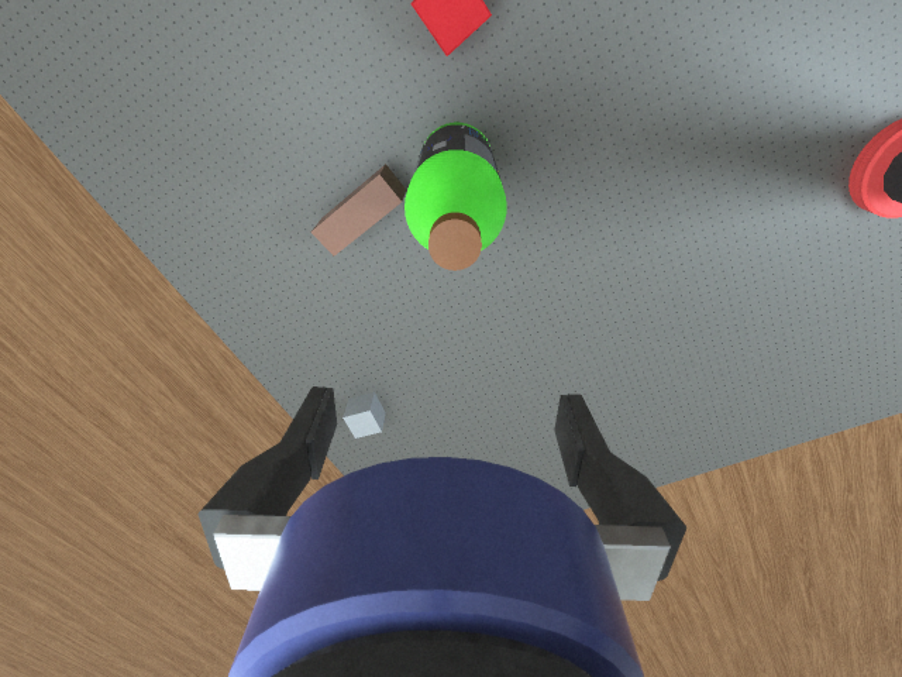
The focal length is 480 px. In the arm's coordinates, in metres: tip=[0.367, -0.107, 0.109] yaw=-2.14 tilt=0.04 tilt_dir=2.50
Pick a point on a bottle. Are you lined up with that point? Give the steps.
Bottle: at (455, 195)
Where the gripper would land: (451, 255)
Offset right in the image: about 0.001 m
Offset up in the image: about 0.024 m
Image right, in the arm's axes = (cos(yaw), sin(yaw)) = (cos(-2.14), sin(-2.14)) = (-0.539, -0.842)
Image up, in the arm's axes = (-sin(yaw), cos(yaw)) = (0.842, -0.539)
Move = offset right * image right + offset up * image up = 0.001 * (-0.539, -0.842) + 0.024 * (0.842, -0.539) = (0.020, -0.014) m
Target = tip + move = (0.367, -0.107) + (0.020, -0.014) = (0.387, -0.121) m
Distance to move = sqrt(0.020^2 + (-0.014)^2) = 0.024 m
Lined up (within 0.02 m)? 0.024 >= 0.02, so no
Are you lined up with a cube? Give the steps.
Cube: at (451, 20)
Where the gripper would land: (451, 255)
Offset right in the image: about -0.006 m
Offset up in the image: about 0.116 m
Image right, in the arm's axes = (cos(yaw), sin(yaw)) = (cos(-2.14), sin(-2.14)) = (-0.539, -0.842)
Image up, in the arm's axes = (-sin(yaw), cos(yaw)) = (0.842, -0.539)
Move = offset right * image right + offset up * image up = -0.006 * (-0.539, -0.842) + 0.116 * (0.842, -0.539) = (0.101, -0.057) m
Target = tip + move = (0.367, -0.107) + (0.101, -0.057) = (0.468, -0.164) m
Distance to move = sqrt(0.101^2 + (-0.057)^2) = 0.116 m
Lined up (within 0.02 m)? 0.116 >= 0.02, so no
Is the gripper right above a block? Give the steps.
Block: at (360, 210)
Where the gripper would land: (451, 255)
Offset right in the image: about -0.086 m
Offset up in the image: about -0.031 m (as if seen from straight overhead; perspective puts the point's pixel above the landing spot)
Image right, in the arm's axes = (cos(yaw), sin(yaw)) = (cos(-2.14), sin(-2.14)) = (-0.539, -0.842)
Image up, in the arm's axes = (-sin(yaw), cos(yaw)) = (0.842, -0.539)
Move = offset right * image right + offset up * image up = -0.086 * (-0.539, -0.842) + (-0.031) * (0.842, -0.539) = (0.020, 0.089) m
Target = tip + move = (0.367, -0.107) + (0.020, 0.089) = (0.387, -0.018) m
Distance to move = sqrt(0.020^2 + 0.089^2) = 0.091 m
Lined up (within 0.02 m)? 0.091 >= 0.02, so no
